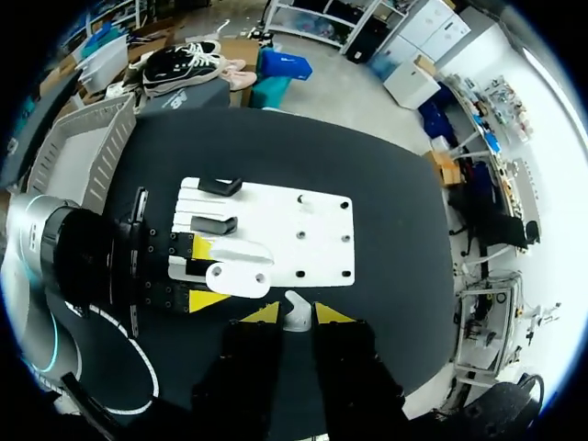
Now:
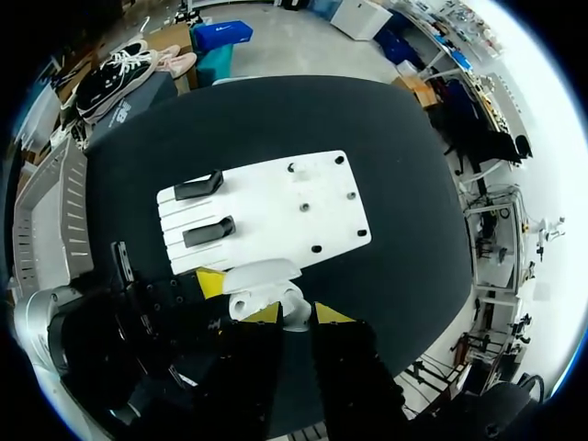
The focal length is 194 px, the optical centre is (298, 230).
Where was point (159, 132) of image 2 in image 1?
[203, 130]
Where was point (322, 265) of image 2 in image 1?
[301, 290]
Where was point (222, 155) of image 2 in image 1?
[247, 169]
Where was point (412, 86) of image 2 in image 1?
[441, 163]
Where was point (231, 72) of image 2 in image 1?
[281, 103]
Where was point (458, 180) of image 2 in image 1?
[462, 261]
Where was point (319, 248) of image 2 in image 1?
[302, 274]
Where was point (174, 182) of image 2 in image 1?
[200, 175]
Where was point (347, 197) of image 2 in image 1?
[342, 239]
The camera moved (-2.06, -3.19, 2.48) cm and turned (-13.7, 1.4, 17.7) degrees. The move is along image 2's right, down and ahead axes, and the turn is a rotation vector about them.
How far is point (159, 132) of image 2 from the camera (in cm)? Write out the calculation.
Same point in image 1: (203, 130)
Lens distortion: too large to triangulate
Estimated depth: about 22.6 cm
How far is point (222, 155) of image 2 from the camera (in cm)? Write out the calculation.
Same point in image 1: (247, 169)
Lens distortion: too large to triangulate
Estimated depth: about 25.4 cm
